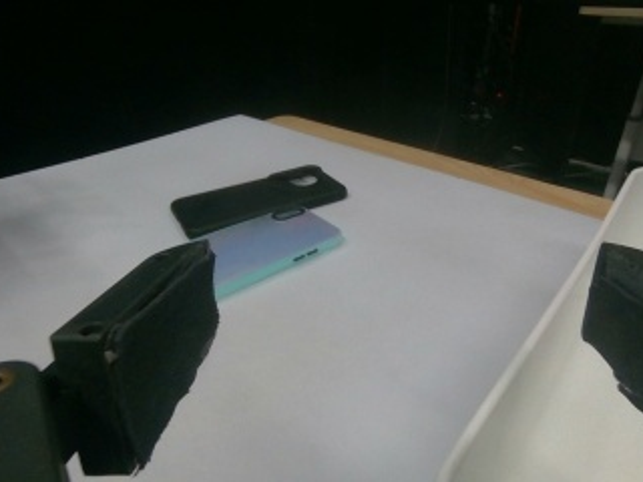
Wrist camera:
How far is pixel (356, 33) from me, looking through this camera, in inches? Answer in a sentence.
The distance between the lens and pixel (356, 33) is 59.3 inches.
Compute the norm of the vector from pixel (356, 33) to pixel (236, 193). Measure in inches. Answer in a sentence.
As the crow flies, pixel (356, 33) to pixel (236, 193) is 50.1 inches.
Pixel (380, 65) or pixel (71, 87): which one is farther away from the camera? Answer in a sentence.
Looking at pixel (380, 65) and pixel (71, 87), the one further back is pixel (380, 65).
